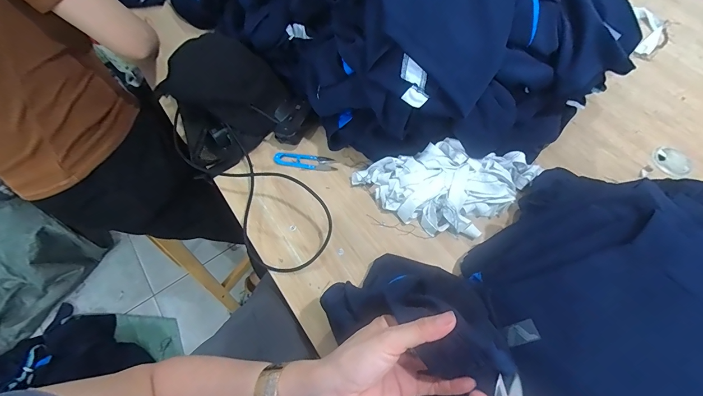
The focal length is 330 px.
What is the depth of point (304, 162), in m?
0.620
